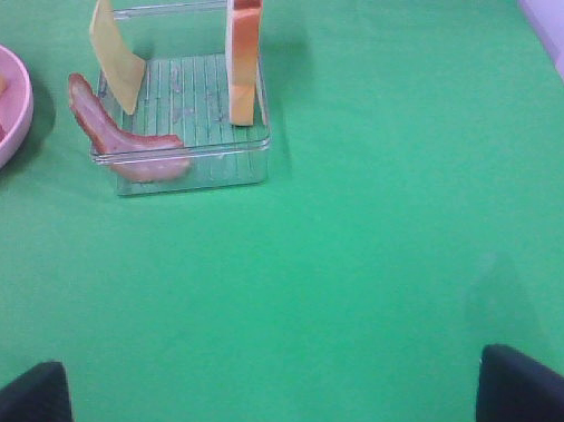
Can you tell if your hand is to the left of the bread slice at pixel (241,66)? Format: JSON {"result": false}
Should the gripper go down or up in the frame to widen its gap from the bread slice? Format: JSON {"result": "down"}
